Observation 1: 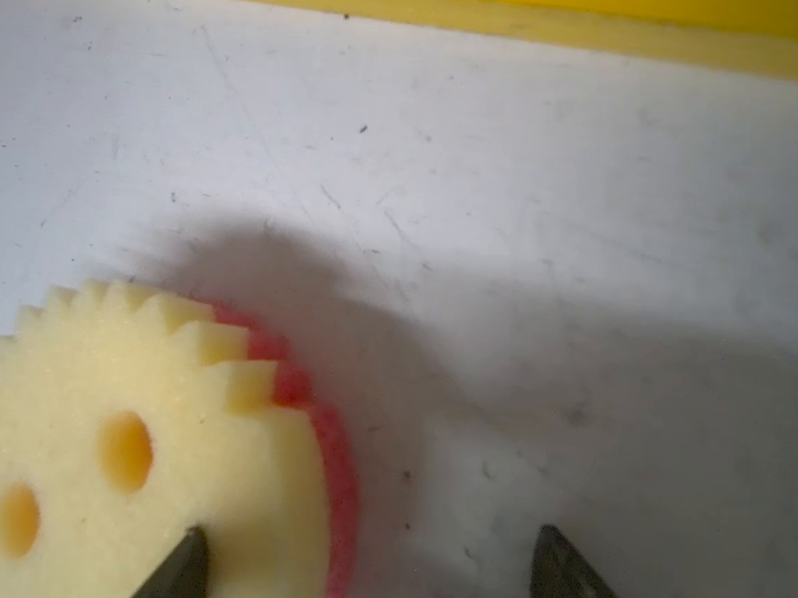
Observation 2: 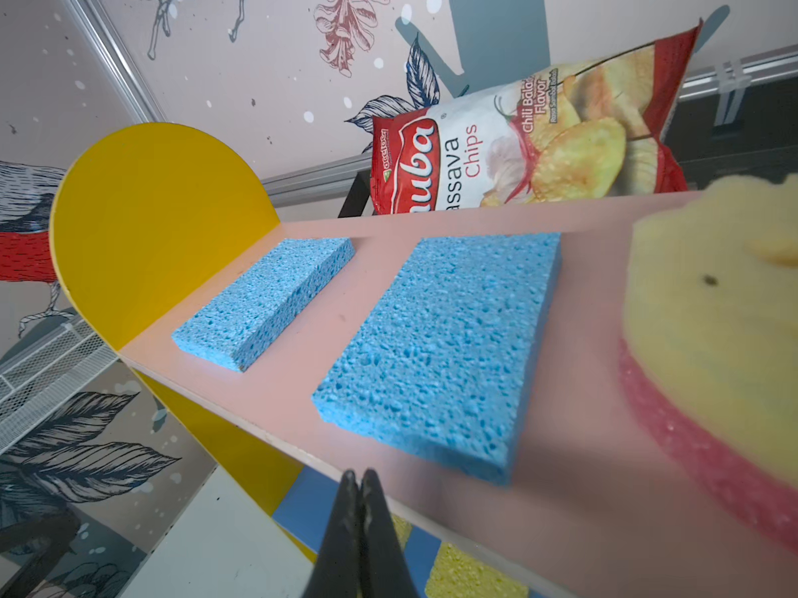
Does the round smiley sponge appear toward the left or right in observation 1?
left

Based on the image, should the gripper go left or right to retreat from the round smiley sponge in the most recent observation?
left

